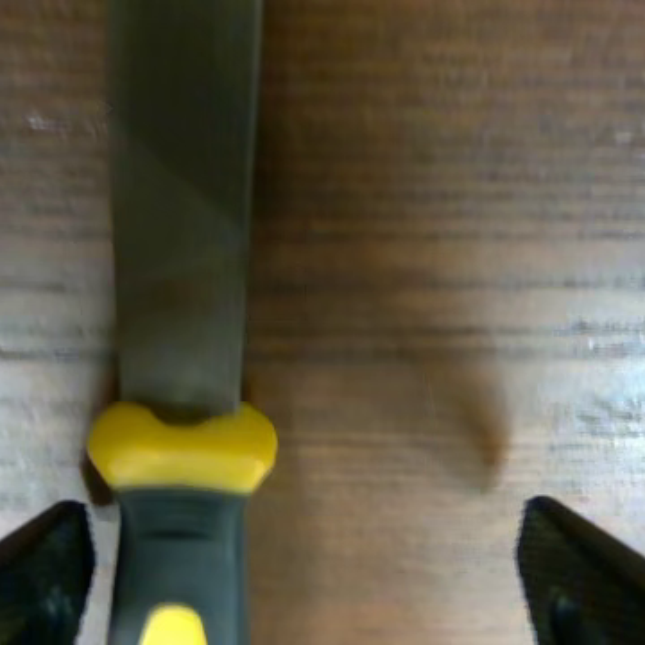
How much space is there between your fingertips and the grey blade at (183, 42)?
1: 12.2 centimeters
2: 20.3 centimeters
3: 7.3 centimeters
3
